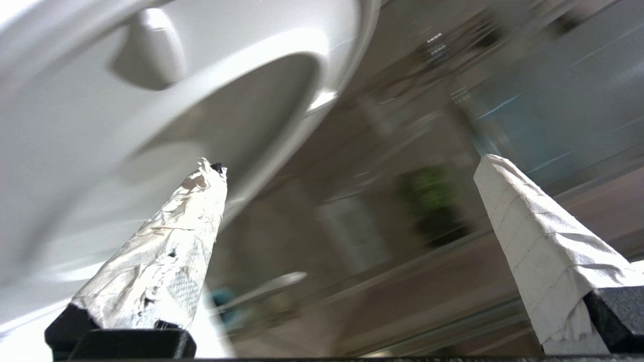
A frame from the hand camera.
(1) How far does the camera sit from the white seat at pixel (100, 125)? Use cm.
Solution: 17.7cm.
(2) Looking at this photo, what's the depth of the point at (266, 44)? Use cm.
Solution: 19.8cm.
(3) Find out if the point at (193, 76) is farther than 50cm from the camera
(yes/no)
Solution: No.
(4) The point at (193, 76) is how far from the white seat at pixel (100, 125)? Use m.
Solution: 0.057m.
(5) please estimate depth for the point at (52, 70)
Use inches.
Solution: 5.4in.
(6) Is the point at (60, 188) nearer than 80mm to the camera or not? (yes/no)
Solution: No.
